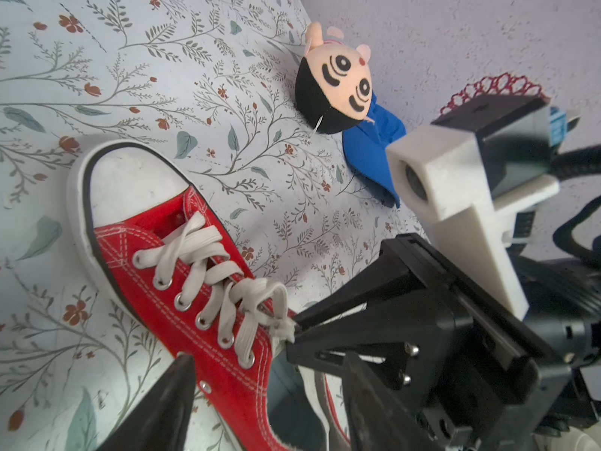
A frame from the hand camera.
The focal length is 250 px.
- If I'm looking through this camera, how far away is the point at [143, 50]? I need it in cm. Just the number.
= 22.7
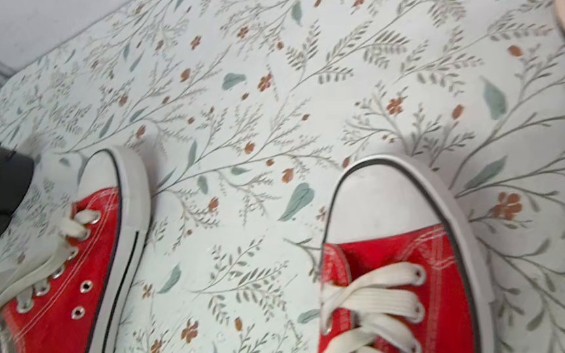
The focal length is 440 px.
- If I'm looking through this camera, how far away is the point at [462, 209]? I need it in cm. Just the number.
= 24.3
